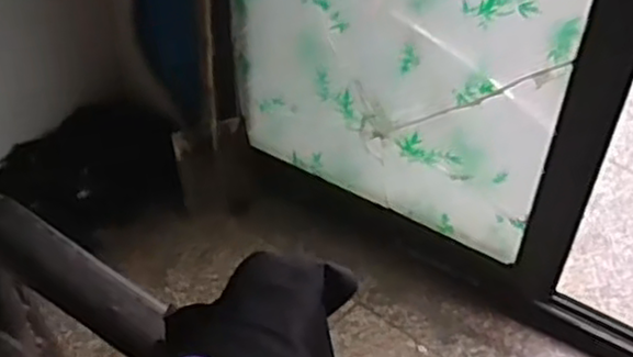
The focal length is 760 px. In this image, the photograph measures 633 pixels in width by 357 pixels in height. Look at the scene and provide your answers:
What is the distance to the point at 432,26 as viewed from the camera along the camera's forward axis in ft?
4.668

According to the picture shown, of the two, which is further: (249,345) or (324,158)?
(324,158)

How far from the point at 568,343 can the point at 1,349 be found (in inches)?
44.77

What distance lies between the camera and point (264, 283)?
0.636 m

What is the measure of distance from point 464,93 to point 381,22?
206 mm

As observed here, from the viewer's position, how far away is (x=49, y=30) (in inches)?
68.92

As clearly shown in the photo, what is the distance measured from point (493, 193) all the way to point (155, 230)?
750 mm

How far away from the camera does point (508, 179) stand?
4.965 feet

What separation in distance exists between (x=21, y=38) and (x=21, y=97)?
148 millimetres

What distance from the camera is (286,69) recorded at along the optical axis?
1.687 m

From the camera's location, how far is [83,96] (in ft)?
6.406

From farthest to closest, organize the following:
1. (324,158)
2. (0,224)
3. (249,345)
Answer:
(324,158)
(0,224)
(249,345)

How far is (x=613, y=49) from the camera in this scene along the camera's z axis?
49.50 inches

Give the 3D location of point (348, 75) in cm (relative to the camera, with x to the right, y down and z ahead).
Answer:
(6.1, -21.6, 160.3)

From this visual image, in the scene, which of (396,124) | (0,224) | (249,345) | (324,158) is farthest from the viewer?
(324,158)

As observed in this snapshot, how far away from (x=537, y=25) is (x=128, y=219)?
3.195ft

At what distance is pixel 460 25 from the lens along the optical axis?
1.387m

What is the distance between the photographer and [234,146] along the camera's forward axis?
183.3 centimetres

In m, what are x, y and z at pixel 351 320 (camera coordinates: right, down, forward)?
(0.068, 0.299, 1.637)

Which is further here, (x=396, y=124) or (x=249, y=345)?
(x=396, y=124)

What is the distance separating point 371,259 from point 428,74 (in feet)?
1.518

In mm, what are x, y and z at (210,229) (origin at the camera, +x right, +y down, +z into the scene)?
(-255, 119, 1777)
